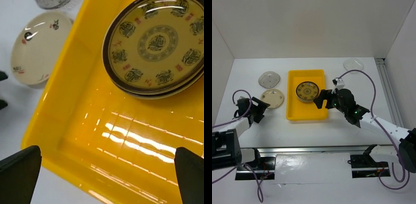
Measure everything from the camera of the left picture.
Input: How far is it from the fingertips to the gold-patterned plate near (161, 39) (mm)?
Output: 212
